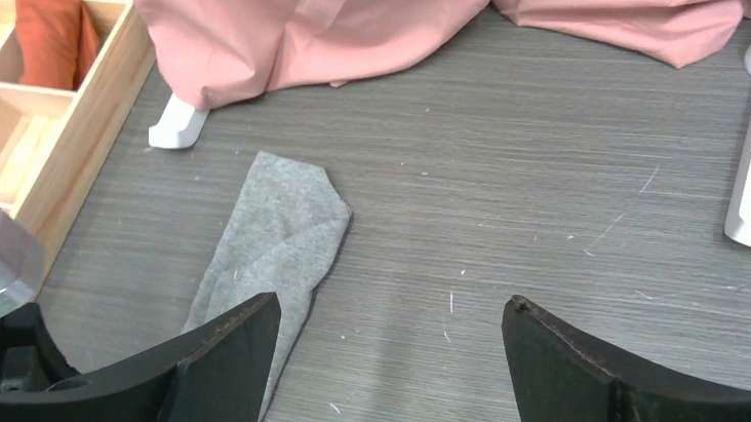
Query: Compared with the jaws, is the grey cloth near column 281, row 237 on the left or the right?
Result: left
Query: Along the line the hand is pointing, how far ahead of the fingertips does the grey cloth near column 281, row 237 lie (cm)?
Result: 16 centimeters
